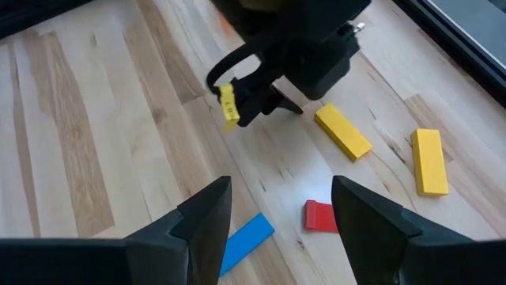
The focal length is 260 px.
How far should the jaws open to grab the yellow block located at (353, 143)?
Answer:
To fit around the yellow block located at (353, 143), the fingers should spread 28 mm.
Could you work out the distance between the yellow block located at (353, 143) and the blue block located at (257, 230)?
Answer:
The distance from the yellow block located at (353, 143) to the blue block located at (257, 230) is 151 mm.
